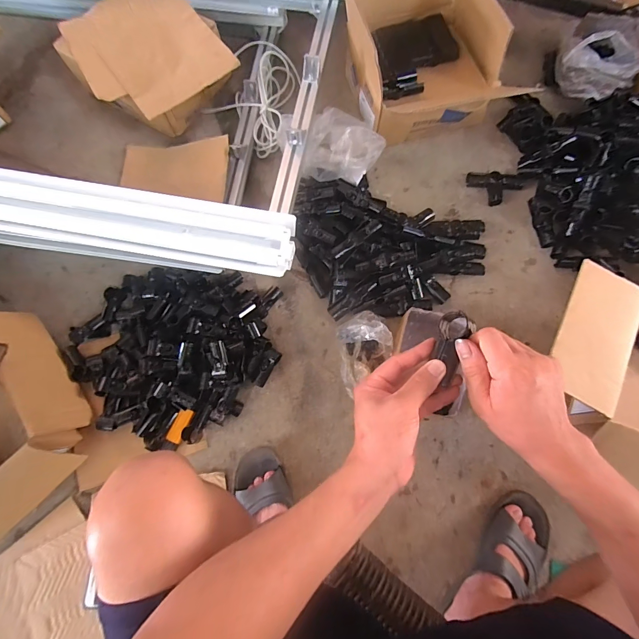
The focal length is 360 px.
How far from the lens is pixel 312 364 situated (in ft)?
2.548

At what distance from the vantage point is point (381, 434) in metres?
0.332

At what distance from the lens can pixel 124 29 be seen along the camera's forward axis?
36.44 inches

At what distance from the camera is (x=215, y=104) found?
1023 millimetres

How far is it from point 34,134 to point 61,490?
95.6 cm

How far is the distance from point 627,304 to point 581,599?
0.481m

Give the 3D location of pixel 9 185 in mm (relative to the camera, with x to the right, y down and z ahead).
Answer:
(-625, -272, 724)

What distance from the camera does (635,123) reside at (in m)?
0.789

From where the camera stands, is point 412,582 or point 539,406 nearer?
point 539,406

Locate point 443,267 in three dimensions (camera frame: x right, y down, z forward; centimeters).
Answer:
(29.0, -12.3, 82.0)

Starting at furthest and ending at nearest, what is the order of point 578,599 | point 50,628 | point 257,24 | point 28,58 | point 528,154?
point 28,58, point 257,24, point 528,154, point 50,628, point 578,599

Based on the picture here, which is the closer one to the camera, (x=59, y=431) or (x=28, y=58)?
(x=59, y=431)

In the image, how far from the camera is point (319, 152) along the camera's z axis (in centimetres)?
85.4

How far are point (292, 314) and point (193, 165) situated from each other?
17.77 inches

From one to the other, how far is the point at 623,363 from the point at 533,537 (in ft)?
1.174

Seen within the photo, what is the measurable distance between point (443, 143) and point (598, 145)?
35.5 cm

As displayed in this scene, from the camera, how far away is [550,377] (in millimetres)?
334

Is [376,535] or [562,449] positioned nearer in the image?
[562,449]

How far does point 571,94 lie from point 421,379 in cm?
111.5

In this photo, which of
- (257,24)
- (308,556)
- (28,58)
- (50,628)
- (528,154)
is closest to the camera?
(308,556)

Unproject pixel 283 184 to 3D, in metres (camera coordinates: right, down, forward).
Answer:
(-0.075, -0.286, 0.744)

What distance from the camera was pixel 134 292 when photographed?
814 millimetres

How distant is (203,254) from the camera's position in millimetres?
673
